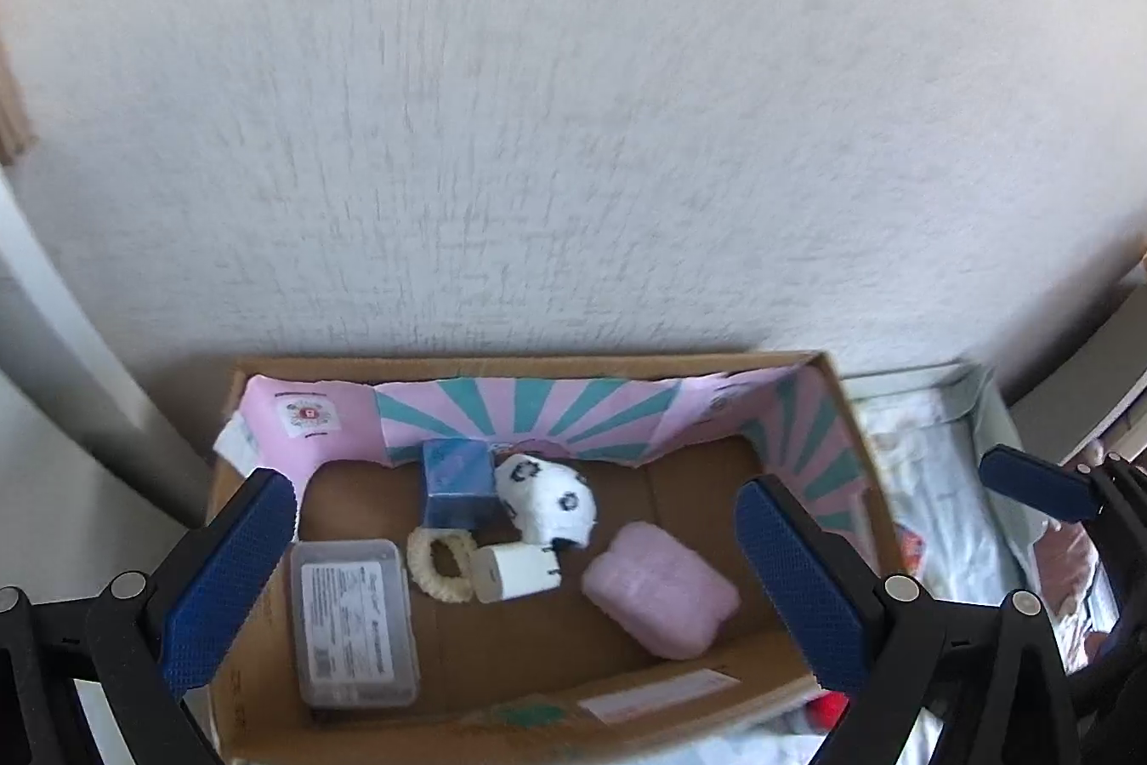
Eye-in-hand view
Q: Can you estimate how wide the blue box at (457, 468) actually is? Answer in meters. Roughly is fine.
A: 0.03 meters
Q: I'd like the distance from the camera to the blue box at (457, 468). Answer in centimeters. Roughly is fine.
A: 25 centimeters
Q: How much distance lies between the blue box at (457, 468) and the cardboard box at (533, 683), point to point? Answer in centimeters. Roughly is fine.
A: 12 centimeters
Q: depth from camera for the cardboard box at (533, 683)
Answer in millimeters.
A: 229 millimeters
